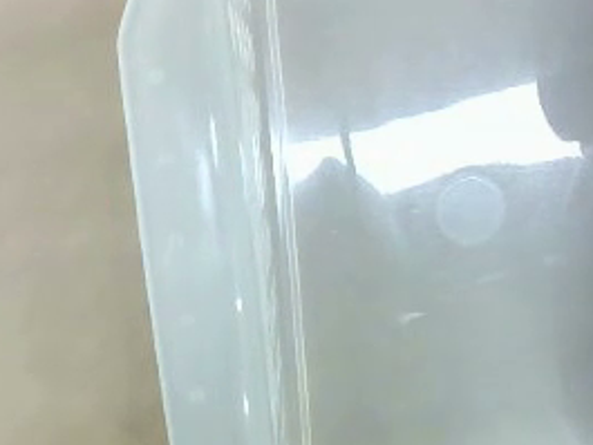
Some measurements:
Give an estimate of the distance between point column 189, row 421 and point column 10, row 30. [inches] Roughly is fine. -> 4
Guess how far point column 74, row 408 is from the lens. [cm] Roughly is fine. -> 18
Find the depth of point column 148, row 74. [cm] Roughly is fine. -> 9
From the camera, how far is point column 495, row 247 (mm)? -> 181
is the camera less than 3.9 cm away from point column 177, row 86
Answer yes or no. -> no
